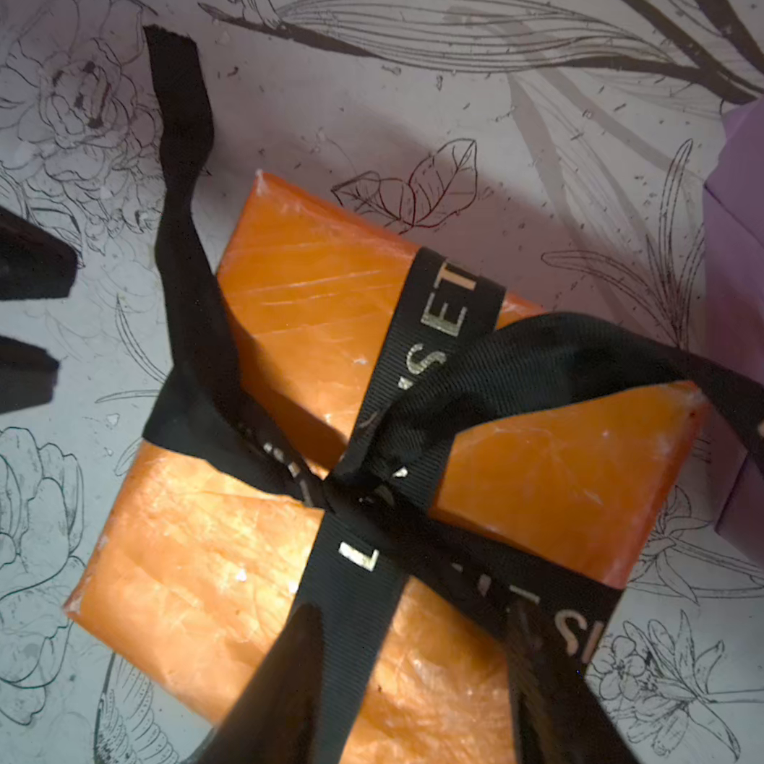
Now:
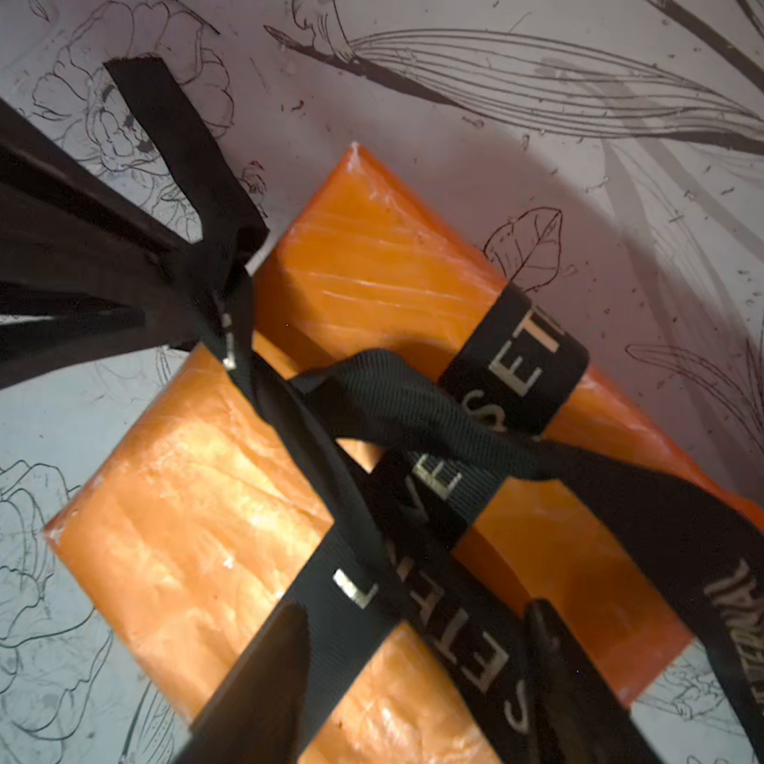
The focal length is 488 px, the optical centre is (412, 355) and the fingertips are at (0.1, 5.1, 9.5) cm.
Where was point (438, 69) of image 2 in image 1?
[357, 26]
